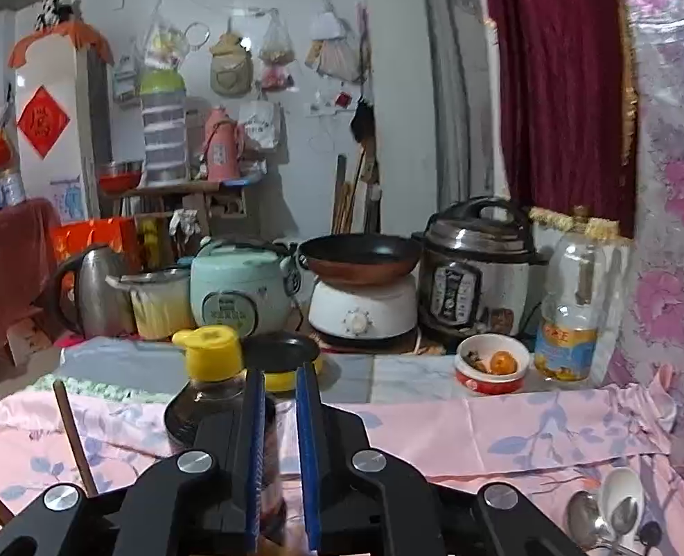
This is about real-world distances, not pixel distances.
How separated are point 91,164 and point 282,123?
3.737 feet

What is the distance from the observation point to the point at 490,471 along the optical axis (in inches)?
18.05

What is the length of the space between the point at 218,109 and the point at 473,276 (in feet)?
5.433

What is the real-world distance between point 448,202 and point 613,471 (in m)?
1.920

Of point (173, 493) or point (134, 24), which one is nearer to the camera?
point (173, 493)

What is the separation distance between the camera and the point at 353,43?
2.089 m

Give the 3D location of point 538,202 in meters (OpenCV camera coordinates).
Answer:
(0.448, -0.164, 0.883)

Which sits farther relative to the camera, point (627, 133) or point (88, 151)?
point (88, 151)

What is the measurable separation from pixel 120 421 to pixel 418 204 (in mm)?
1916

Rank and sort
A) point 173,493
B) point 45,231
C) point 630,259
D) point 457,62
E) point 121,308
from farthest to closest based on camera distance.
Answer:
point 457,62
point 45,231
point 121,308
point 630,259
point 173,493

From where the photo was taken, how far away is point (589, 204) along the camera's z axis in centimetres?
55.5

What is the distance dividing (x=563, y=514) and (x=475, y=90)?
2103mm

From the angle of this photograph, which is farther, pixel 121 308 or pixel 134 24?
pixel 134 24

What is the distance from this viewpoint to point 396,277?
0.821 metres

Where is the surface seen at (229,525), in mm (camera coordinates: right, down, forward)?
(-19, 44, 65)

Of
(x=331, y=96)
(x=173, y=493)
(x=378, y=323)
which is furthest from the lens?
(x=331, y=96)

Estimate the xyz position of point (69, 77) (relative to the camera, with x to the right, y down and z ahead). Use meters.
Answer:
(-1.491, -1.143, 1.843)

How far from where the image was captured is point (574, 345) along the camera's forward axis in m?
0.596

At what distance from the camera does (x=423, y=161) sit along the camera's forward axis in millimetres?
2128

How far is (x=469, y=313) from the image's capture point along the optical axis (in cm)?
79.9

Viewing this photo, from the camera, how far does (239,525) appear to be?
0.065 meters

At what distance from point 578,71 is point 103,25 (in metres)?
2.696

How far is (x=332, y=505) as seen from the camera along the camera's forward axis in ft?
0.235
